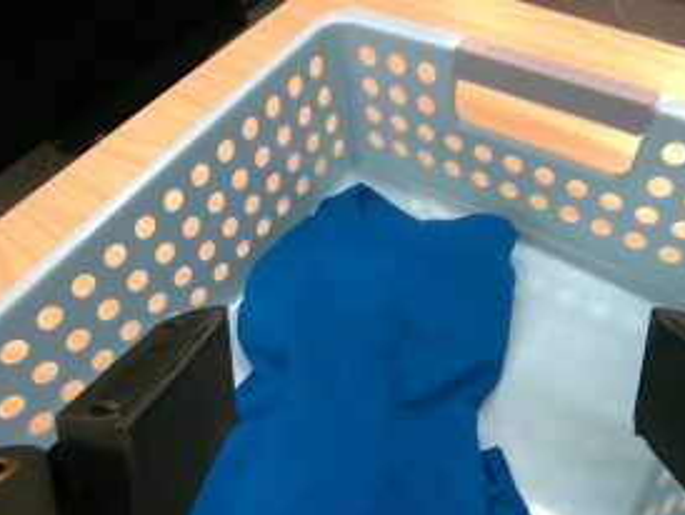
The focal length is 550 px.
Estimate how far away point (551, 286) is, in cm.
24.8
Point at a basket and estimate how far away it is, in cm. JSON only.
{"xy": [233, 203], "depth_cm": 23.3}
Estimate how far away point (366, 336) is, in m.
0.205
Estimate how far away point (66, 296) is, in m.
0.184
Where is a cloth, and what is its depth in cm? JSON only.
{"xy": [366, 376], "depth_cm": 19.4}
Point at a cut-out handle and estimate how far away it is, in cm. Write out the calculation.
Pixel: (556, 86)
Opposite edges: (457, 57), (651, 114)
Span in pixels = sqrt((651 - 457)**2 + (114 - 57)**2) = 202 px
Physical span ~ 7.8 cm
Distance from the camera = focal length * physical span / span in pixels = 550 * 7.8 / 202 = 21.2 cm
